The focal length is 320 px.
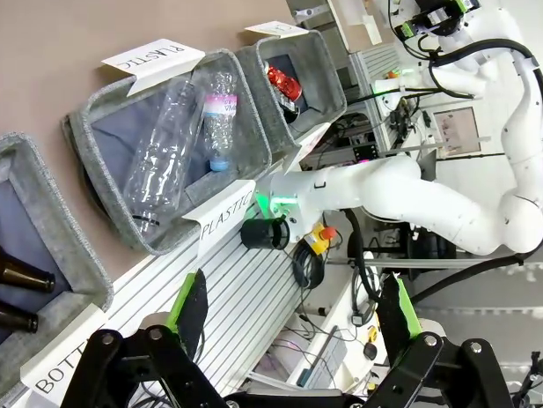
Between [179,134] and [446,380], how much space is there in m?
0.511

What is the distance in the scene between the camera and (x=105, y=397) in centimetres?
7.6

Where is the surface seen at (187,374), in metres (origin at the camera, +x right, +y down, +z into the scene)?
(-0.024, 0.049, 0.081)

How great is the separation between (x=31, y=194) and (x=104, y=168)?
0.365ft

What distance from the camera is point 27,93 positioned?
0.321 meters

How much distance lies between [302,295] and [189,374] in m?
0.982

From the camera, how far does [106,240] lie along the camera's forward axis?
16.40 inches

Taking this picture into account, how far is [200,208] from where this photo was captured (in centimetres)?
47.0

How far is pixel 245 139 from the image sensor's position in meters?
0.571

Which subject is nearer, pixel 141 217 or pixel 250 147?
pixel 141 217

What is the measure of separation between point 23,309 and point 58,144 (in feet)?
0.739

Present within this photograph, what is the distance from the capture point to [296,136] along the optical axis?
0.717 metres

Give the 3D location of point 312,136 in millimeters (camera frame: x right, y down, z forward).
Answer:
(86, -141, 650)

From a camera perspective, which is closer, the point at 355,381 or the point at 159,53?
the point at 159,53

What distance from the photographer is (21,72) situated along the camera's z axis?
1.017 feet

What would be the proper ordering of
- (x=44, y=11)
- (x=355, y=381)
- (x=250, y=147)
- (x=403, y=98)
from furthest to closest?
(x=403, y=98)
(x=355, y=381)
(x=250, y=147)
(x=44, y=11)

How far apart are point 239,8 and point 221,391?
95.0 centimetres

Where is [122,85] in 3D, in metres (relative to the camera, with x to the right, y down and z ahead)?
(-0.180, -0.144, 0.340)

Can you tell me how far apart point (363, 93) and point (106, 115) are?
5.201 feet

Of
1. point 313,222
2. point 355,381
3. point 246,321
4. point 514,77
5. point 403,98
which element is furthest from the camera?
point 514,77

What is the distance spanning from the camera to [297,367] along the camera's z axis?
802 mm

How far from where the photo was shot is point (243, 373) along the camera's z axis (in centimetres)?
79.5

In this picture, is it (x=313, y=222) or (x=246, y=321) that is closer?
(x=246, y=321)
